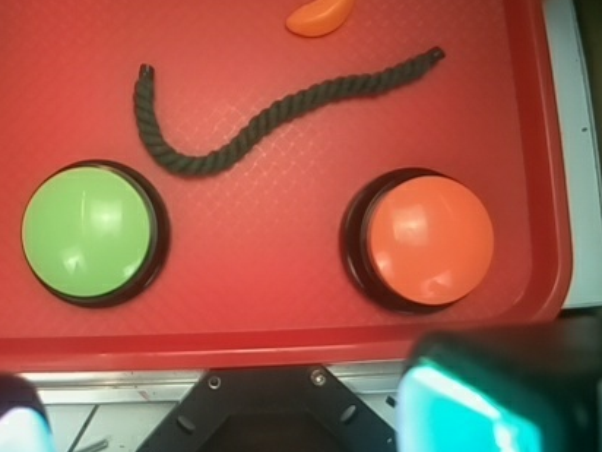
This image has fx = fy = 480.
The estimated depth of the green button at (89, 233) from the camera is 245 mm.
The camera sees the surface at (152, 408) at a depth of 280 mm.
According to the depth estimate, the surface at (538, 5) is 330 mm from the camera.
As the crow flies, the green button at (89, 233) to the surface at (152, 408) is 115 mm.
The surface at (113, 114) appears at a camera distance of 290 mm.
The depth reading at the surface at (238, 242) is 295 mm.
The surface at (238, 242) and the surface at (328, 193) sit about 63 mm from each other.
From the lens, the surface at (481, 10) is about 335 mm away.
